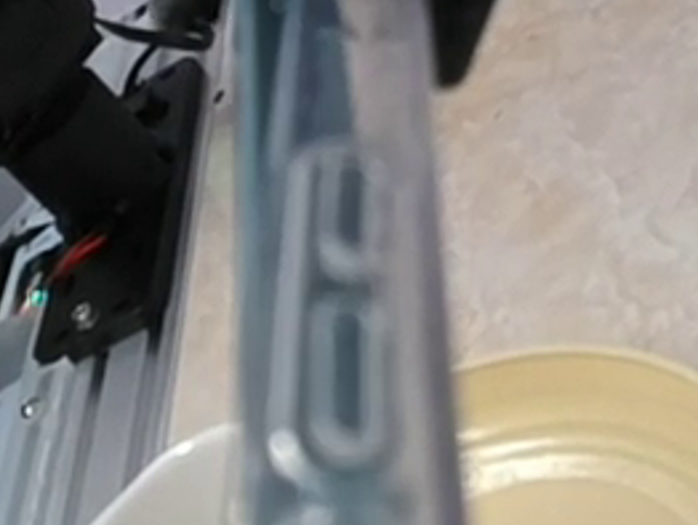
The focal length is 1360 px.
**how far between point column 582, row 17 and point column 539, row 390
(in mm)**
207 mm

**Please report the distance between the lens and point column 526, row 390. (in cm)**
39.5 cm

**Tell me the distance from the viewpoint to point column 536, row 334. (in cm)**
43.8 cm

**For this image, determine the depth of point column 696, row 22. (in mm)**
495 mm

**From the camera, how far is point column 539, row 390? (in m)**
0.392 m

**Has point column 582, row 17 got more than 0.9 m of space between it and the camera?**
no

